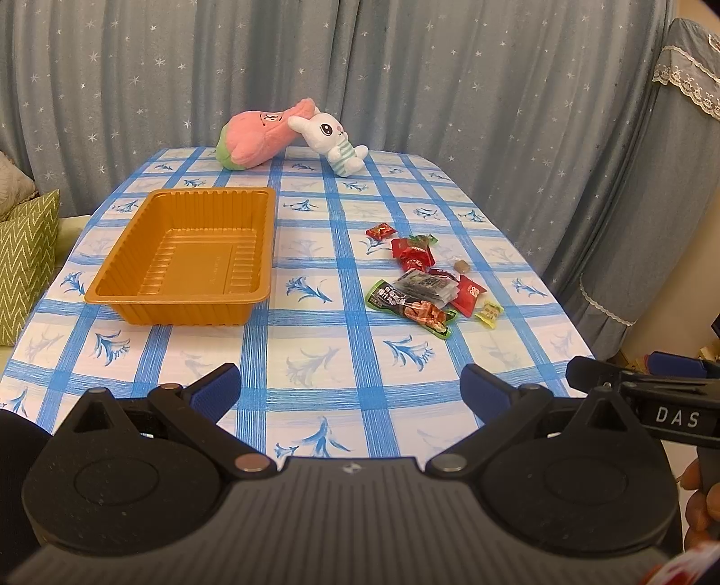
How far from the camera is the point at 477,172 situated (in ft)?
3.46

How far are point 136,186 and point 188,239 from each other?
0.28 metres

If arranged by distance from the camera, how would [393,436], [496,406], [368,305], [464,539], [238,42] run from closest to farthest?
[464,539], [496,406], [393,436], [368,305], [238,42]

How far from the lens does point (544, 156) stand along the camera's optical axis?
106.3 centimetres

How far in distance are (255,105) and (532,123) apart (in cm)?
96.5

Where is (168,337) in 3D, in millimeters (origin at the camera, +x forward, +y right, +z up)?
(343, -211, -61)

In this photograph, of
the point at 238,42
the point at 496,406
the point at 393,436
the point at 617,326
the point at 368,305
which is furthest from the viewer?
the point at 617,326

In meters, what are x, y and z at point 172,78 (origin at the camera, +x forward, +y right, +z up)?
(0.721, -0.506, 0.585)

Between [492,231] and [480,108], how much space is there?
1.765ft

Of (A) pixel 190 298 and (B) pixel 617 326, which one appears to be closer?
(A) pixel 190 298

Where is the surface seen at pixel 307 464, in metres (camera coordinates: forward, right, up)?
(0.060, -0.009, -0.036)

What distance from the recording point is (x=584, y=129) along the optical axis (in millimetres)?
941

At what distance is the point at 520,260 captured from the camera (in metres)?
0.57

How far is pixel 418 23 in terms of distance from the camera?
0.75 metres

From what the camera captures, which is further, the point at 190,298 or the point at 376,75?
the point at 376,75

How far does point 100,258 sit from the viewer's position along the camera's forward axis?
0.42 meters

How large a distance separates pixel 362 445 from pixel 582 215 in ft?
4.75

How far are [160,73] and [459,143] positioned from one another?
95.8 centimetres

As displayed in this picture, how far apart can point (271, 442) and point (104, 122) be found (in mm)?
1044

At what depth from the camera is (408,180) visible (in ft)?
2.59

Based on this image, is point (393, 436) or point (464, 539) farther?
point (393, 436)

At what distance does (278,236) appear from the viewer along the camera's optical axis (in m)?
0.53

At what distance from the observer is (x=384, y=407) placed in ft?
1.05
